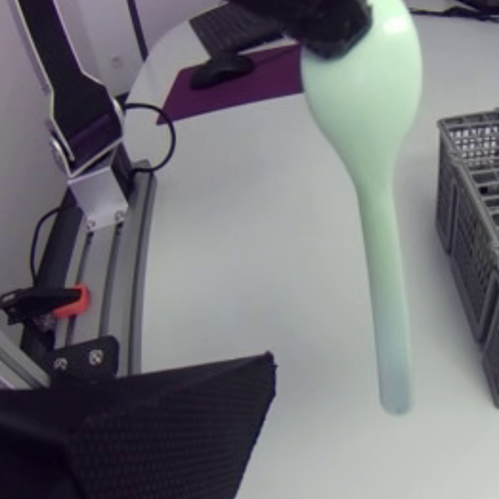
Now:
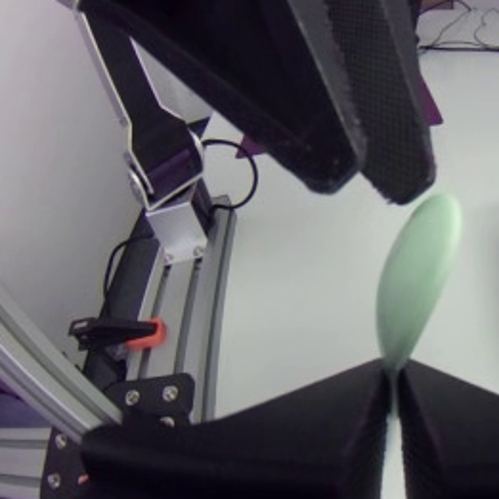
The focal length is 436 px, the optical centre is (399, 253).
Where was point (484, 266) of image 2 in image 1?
[400, 217]
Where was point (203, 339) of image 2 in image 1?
[126, 302]
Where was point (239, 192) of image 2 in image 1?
[158, 155]
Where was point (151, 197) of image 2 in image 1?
[73, 164]
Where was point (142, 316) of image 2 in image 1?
[67, 283]
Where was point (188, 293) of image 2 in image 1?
[110, 258]
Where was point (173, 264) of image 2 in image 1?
[95, 231]
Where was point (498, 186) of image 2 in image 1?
[415, 142]
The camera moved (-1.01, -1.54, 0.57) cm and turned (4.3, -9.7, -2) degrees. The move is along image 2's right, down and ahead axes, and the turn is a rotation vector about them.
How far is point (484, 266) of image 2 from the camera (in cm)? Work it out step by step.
Match in image 1: (400, 217)
Lens distortion: small
Without the rotation = (400, 217) rotated by (-4.3, 9.7, 2) degrees = (475, 251)
Parallax in y = 251 - 266 = -15 px
Pixels from centre = 251 - 253 = -2 px
Depth = (focal length * move down - pixels from centre * move ahead) / parallax = (436 * (-1.54) - (-2) * 0.57) / (-15) = (-671.44 - (-1.14)) / (-15) = -670.3 / (-15) = 44.7 cm
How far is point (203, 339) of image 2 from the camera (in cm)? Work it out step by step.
Match in image 1: (126, 302)
Lens distortion: too large to triangulate
Estimated depth: about 36.2 cm
